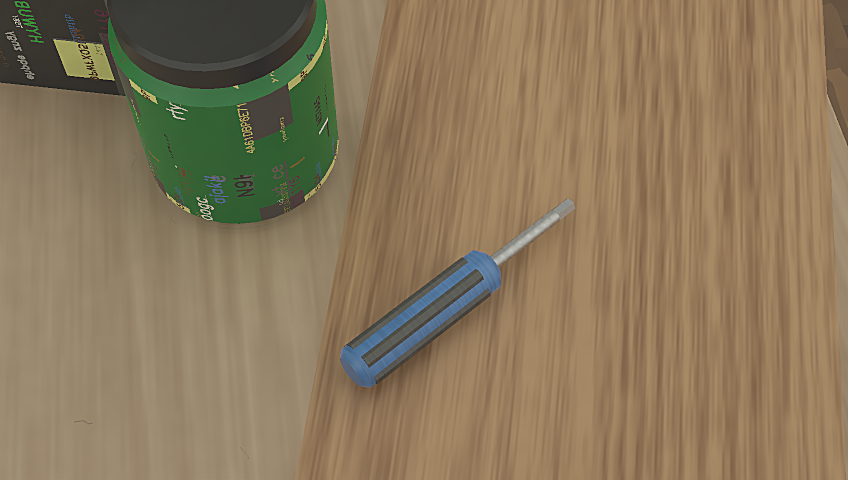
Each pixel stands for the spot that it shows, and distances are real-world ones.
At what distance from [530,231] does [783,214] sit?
0.121m

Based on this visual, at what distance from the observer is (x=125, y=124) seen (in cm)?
58.6

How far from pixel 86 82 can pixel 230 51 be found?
0.153 metres

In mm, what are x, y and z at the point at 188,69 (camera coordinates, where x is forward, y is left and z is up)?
(462, 90, 65)

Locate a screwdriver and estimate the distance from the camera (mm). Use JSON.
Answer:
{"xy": [436, 307], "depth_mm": 511}

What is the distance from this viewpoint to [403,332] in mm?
505

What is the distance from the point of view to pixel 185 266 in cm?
54.6

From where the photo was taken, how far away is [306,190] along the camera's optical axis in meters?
0.552

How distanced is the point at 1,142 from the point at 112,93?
0.188 feet

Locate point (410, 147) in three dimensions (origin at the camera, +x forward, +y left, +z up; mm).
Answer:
(579, 6, 44)

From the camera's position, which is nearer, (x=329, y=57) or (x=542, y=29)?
(x=329, y=57)

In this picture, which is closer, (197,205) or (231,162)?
(231,162)

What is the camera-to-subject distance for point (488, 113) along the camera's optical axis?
0.590 meters

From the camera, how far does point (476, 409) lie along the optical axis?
1.675 feet

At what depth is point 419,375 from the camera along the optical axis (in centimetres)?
51.8

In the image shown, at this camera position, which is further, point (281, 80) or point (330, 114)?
point (330, 114)

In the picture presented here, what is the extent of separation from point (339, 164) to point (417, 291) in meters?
0.090

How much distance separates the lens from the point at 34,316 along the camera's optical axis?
0.533 meters
